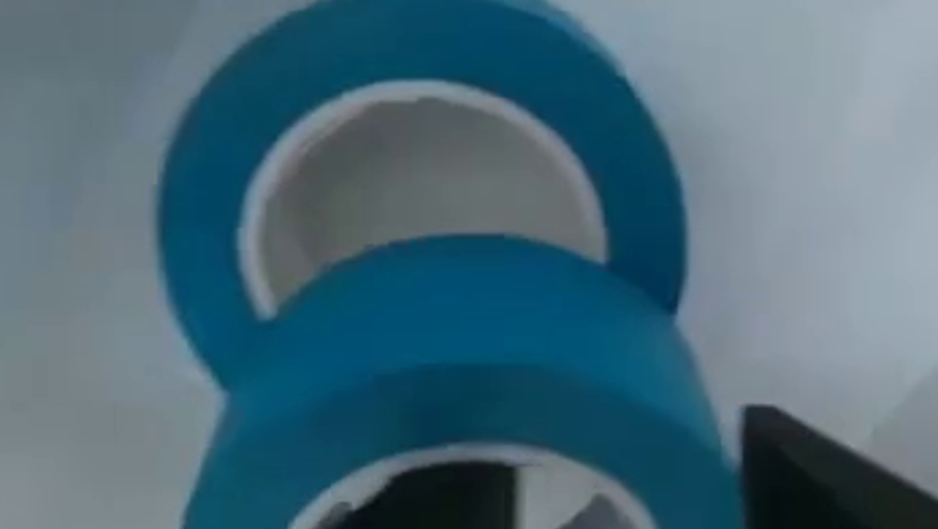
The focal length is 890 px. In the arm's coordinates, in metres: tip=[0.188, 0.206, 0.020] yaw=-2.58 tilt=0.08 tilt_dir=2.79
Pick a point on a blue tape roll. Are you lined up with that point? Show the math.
Blue tape roll: at (467, 337)
Spot straight below the gripper: (634, 436)
Error right in the image ≈ -0.019 m
Error up in the image ≈ 0.025 m
Image right, in the arm's axes = (cos(yaw), sin(yaw)) = (cos(-2.58), sin(-2.58)) = (-0.846, -0.533)
Image up, in the arm's axes = (-sin(yaw), cos(yaw)) = (0.533, -0.846)
Move = error right × image right + error up × image up = -0.019 × (-0.846, -0.533) + 0.025 × (0.533, -0.846) = (0.029, -0.011) m
Goal = tip + move = (0.188, 0.206) + (0.029, -0.011) = (0.217, 0.195) m
Length of the move = √(0.029² + (-0.011)²) = 0.031 m
Lined up (within 0.02 m)? 0.031 ≥ 0.02, so no
